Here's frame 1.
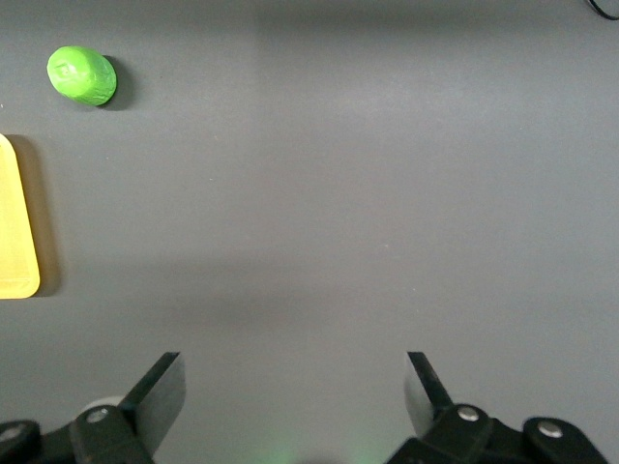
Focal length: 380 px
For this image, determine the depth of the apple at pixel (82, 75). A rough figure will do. 49 centimetres
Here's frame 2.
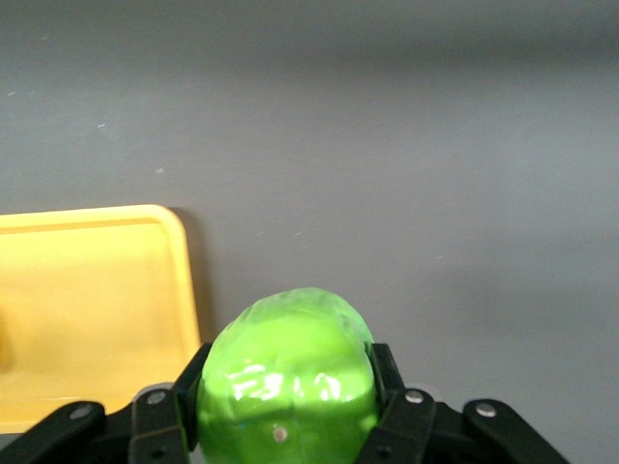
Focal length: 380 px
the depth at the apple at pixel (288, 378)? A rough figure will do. 11 centimetres
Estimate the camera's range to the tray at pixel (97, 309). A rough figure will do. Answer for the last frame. 45 centimetres
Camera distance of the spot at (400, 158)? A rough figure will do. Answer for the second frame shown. 42 centimetres
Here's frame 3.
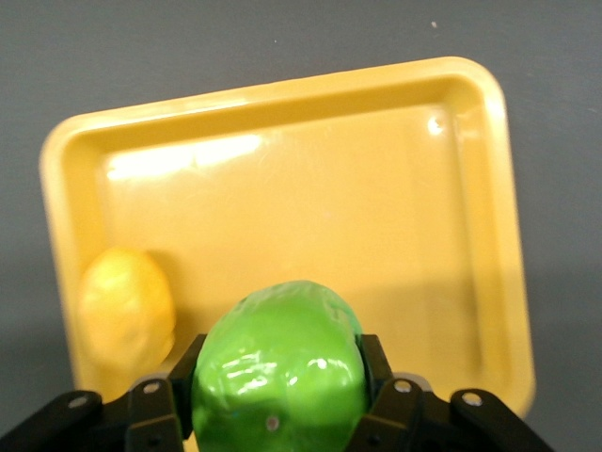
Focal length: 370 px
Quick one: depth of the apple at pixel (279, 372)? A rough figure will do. 12 centimetres
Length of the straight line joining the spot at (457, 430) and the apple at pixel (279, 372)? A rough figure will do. 5 centimetres
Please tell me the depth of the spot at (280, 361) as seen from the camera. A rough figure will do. 12 centimetres
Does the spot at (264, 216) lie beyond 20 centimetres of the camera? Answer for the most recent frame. yes
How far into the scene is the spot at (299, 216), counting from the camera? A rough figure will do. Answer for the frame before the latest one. 43 centimetres
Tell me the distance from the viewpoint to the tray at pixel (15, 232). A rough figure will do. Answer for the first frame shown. 60 centimetres
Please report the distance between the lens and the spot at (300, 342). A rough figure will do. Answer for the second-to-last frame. 12 centimetres
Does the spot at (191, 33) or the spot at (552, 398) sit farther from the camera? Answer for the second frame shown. the spot at (552, 398)
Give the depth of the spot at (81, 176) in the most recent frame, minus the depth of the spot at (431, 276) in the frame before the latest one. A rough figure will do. -17 centimetres
